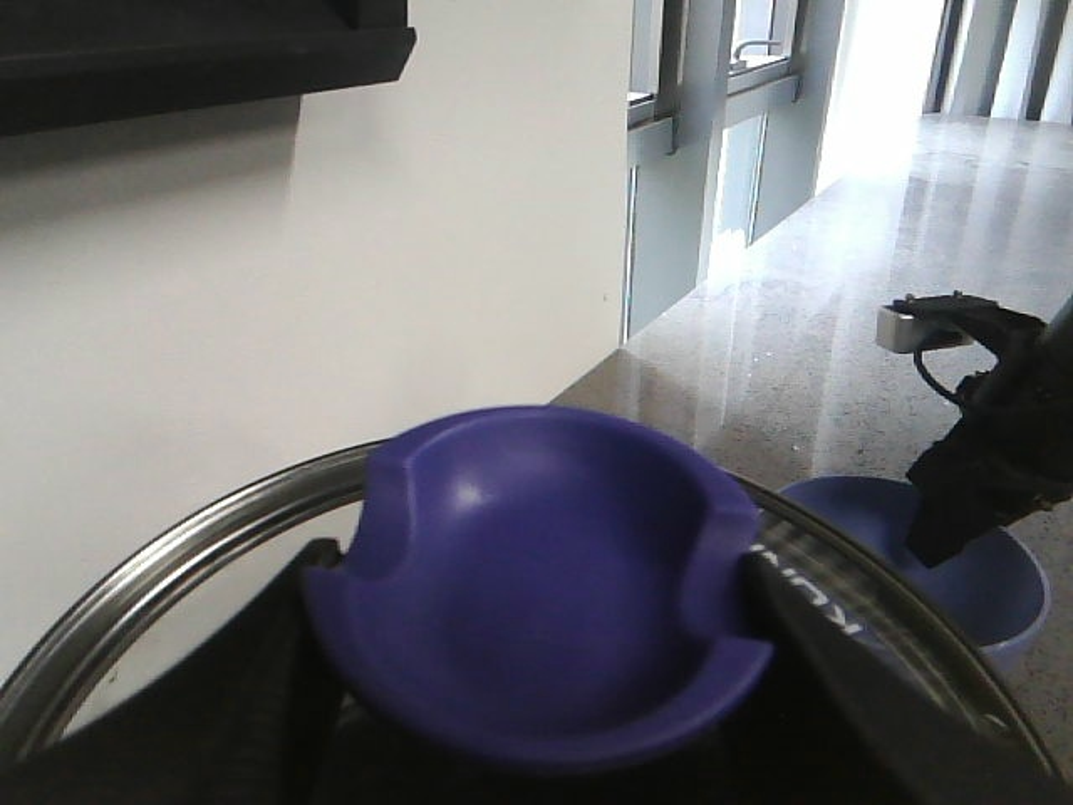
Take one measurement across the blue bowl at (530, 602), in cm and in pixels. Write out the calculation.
Real size ≈ 5.4 cm
Opposite edges: (311, 613), (737, 570)
Size in pixels = sqrt((737 - 311)^2 + (613 - 570)^2) = 428 px
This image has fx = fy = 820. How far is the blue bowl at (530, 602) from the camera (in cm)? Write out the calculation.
Distance = focal length * real size / size in pixels = 820 * 5.4 / 428 = 10.3 cm
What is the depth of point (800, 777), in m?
0.10
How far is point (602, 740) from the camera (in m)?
0.09
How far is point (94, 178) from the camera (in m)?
0.34
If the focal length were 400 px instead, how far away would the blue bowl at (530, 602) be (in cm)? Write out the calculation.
Distance = focal length * real size / size in pixels = 400 * 5.4 / 428 = 5.0 cm
